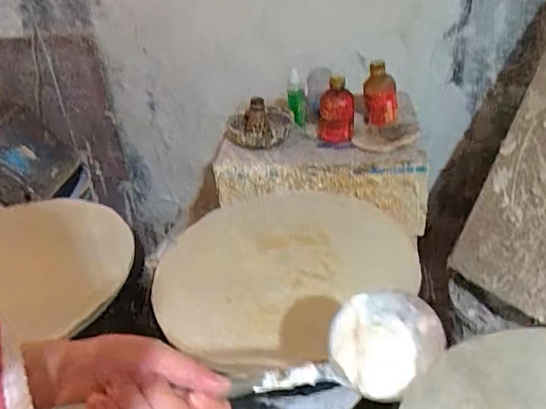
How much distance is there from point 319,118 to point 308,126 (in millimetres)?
53

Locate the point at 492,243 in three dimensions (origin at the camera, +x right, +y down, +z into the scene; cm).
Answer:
(53.1, 9.5, 124.8)

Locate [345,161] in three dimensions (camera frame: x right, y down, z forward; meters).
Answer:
(0.143, -0.086, 1.025)

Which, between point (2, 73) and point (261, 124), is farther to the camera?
point (2, 73)

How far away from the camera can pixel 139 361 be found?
1.088 ft

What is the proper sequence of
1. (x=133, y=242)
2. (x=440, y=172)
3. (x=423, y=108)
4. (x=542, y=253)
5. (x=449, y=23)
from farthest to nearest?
(x=440, y=172)
(x=423, y=108)
(x=449, y=23)
(x=542, y=253)
(x=133, y=242)

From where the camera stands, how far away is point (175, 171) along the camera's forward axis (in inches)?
75.29

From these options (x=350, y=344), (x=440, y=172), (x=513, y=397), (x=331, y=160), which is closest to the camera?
(x=350, y=344)

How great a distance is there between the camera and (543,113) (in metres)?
1.179

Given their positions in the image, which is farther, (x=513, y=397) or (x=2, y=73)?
(x=2, y=73)

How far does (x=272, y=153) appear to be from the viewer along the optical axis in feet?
3.616

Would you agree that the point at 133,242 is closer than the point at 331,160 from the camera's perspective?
Yes

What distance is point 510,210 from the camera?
1.222m

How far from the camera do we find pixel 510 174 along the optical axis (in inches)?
48.96

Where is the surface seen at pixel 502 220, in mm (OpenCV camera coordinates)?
(548, 38, 1233)

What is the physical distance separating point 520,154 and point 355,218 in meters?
0.647

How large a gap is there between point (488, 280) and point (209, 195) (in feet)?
3.408

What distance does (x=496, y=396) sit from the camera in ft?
1.808

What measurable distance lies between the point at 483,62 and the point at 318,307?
3.681 ft

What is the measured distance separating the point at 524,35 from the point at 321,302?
112.5 cm

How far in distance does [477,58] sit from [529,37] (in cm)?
14.3

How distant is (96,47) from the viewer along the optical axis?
64.21 inches

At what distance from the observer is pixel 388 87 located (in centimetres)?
108.6
